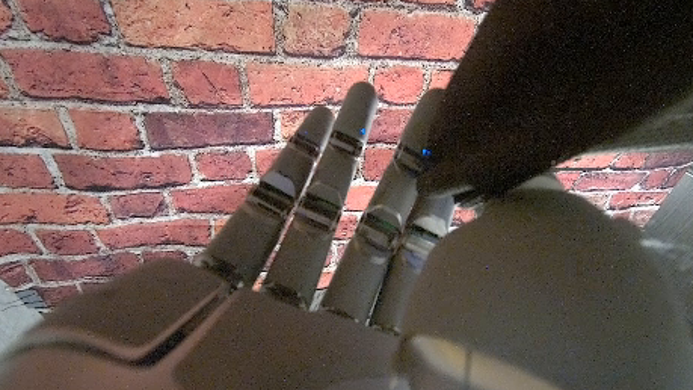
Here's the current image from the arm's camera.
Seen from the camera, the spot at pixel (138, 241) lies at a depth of 25.4 in.
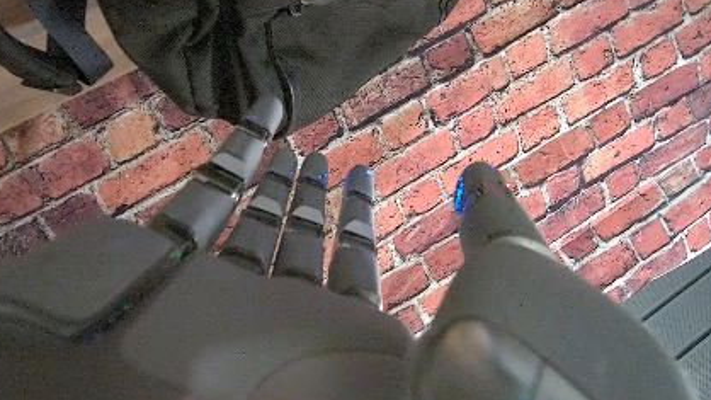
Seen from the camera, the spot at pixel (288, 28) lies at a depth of 9.8 in.
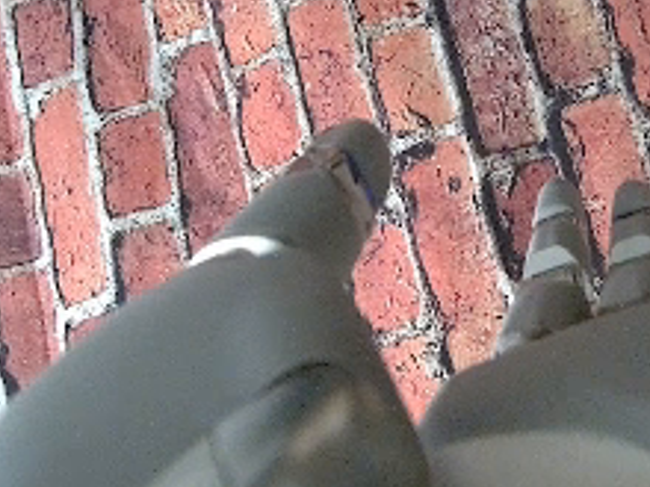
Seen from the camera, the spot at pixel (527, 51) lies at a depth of 20.3 in.
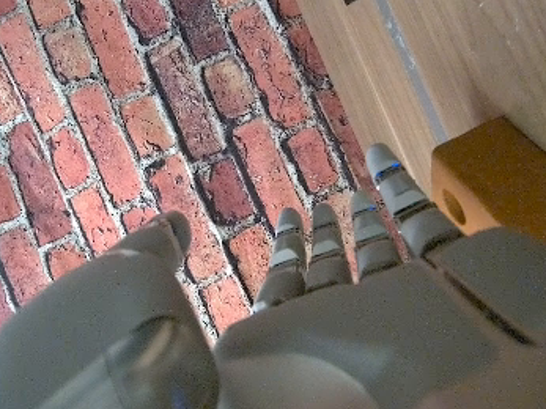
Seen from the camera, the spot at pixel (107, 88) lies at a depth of 21.3 in.
